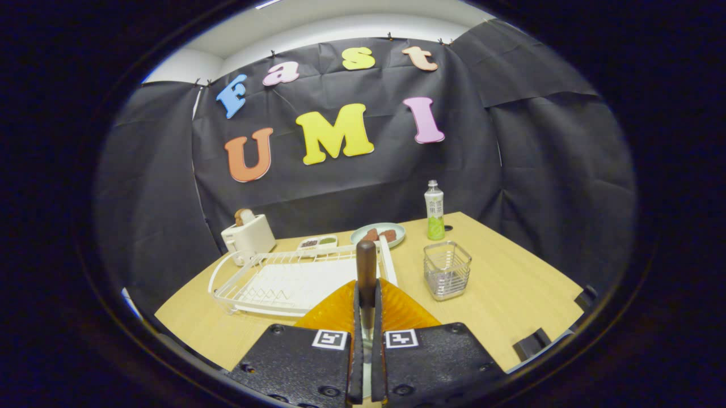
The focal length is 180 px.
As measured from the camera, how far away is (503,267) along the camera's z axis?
322 mm

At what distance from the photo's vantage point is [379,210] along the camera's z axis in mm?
873

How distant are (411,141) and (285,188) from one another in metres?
0.658

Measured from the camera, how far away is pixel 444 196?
86.6cm

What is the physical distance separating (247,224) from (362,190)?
0.531 meters

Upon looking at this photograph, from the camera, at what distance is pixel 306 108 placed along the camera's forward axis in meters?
0.730

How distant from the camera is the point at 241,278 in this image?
42.6cm

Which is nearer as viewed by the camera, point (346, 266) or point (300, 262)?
point (346, 266)

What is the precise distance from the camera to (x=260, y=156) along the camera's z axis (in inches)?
29.88

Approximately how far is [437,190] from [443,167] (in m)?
0.379

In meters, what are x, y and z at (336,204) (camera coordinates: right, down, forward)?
(-0.149, -0.022, 0.857)

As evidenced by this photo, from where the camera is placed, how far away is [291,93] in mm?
694

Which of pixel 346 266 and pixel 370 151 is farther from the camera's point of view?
pixel 370 151

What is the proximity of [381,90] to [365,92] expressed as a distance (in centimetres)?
8.3

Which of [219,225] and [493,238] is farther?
[219,225]

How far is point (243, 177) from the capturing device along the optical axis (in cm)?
76.9

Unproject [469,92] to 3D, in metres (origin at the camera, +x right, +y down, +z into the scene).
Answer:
(0.586, -0.773, 0.710)

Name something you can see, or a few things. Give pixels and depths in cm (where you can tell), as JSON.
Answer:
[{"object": "white toaster", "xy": [248, 237], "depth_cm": 50.4}, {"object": "pale green dish", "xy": [378, 233]}, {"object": "orange plate", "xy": [397, 311], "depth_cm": 8.8}, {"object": "bottle", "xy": [434, 211], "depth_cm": 54.1}, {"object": "white wire dish rack", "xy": [283, 280]}, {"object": "wire mesh basket", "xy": [447, 269]}]
